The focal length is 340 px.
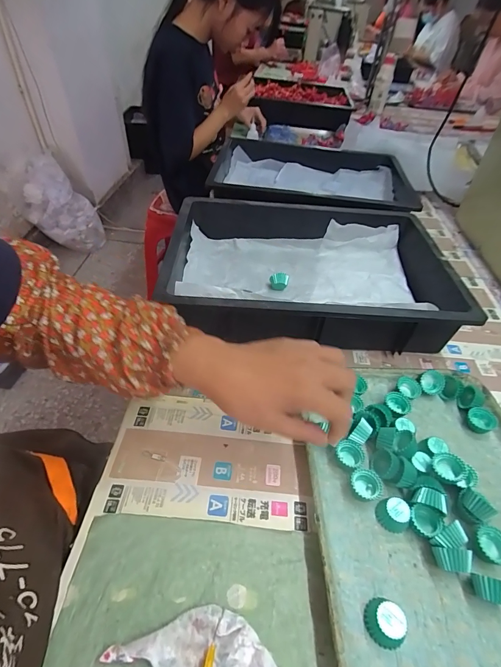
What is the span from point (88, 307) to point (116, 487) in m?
0.186

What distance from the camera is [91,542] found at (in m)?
0.316

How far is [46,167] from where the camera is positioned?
5.546 feet

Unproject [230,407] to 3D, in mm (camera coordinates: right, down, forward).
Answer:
(-18, 66, 304)

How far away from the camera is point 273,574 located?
30.5 centimetres

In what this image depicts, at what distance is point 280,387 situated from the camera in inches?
11.49

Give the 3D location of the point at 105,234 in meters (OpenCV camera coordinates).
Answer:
(-0.882, -0.606, 2.100)

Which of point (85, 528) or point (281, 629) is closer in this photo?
point (281, 629)

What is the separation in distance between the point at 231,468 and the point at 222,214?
0.476 meters

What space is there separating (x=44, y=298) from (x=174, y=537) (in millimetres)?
257

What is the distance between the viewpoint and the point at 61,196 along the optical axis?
1.766m

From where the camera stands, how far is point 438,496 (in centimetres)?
33.5

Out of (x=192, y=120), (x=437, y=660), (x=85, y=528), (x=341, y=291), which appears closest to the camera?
(x=437, y=660)

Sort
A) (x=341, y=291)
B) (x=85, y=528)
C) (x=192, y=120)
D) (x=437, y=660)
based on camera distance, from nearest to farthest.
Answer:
(x=437, y=660) < (x=85, y=528) < (x=341, y=291) < (x=192, y=120)

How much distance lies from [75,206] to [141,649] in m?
2.035

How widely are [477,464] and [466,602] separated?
149 millimetres

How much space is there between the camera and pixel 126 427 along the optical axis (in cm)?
40.3

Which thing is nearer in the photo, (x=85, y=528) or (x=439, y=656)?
(x=439, y=656)

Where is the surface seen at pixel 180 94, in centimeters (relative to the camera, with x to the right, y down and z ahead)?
(-20.6, -70.1, 100.9)

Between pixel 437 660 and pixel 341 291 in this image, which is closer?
pixel 437 660

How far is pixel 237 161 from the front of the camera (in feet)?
3.124

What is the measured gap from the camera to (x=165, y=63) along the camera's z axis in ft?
3.194

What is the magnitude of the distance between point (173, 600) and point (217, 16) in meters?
1.246
